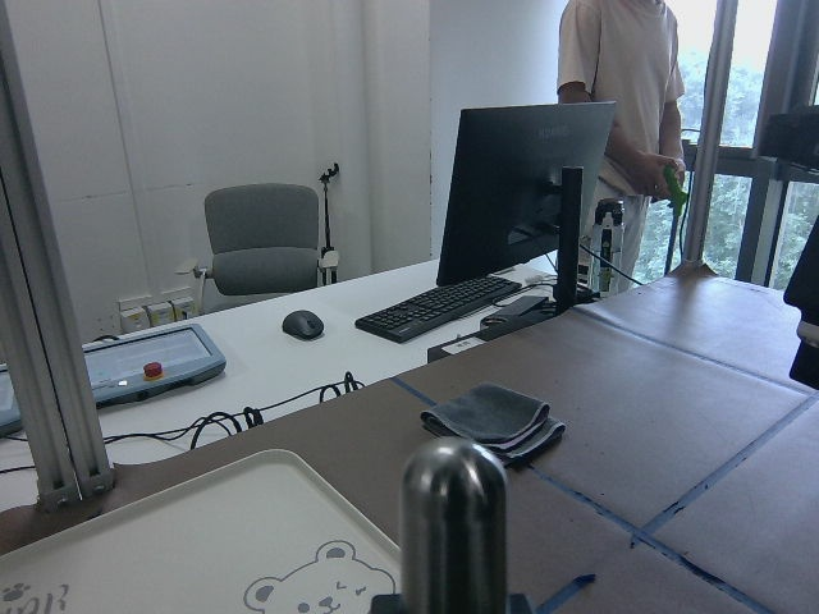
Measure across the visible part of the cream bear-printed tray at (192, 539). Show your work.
Real span ≈ 29.4 cm
Edges: (63, 532), (381, 532)
Span in pixels = 381 - 63 = 318 px
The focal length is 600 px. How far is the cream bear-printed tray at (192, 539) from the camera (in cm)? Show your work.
Distance from the camera = focal length × real span / span in pixels = 600 × 29.4 / 318 = 55.5 cm
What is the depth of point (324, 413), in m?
0.76
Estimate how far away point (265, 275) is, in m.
2.26
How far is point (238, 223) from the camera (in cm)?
224.8
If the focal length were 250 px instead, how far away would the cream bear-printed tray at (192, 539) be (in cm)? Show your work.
Distance from the camera = focal length × real span / span in pixels = 250 × 29.4 / 318 = 23.1 cm
